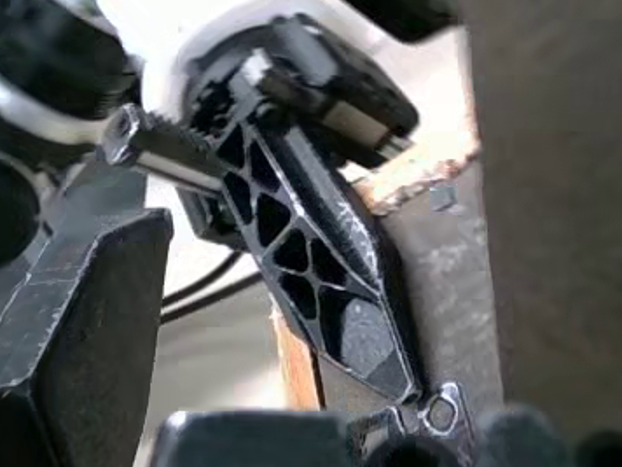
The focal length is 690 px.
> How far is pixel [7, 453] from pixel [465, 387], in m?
approx 0.075 meters
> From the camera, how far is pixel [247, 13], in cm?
Depth: 16.6 centimeters.
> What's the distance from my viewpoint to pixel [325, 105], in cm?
Roughly 15.6 centimeters from the viewpoint.
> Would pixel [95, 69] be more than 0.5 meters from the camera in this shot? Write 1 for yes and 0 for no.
0
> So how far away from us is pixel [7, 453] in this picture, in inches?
Approximately 2.5 inches.
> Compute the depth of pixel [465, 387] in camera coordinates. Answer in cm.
It's roughly 11.6 centimeters from the lens.
